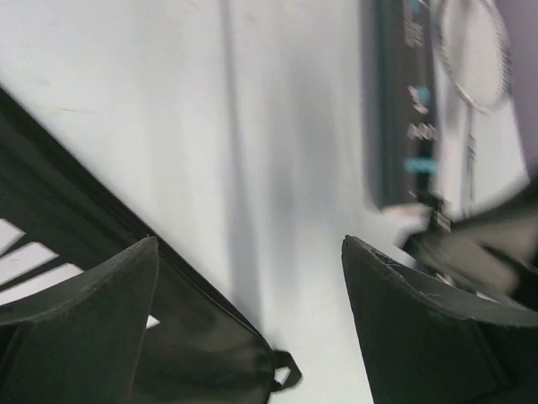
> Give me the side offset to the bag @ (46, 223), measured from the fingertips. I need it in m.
left 0.141m
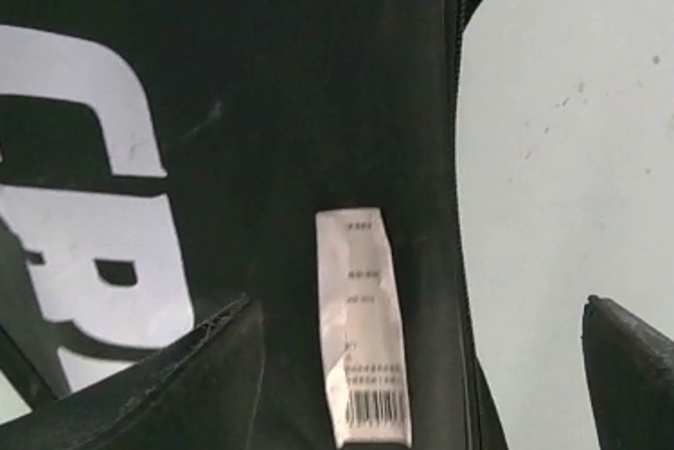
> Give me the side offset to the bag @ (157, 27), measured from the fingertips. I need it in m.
left 0.082m
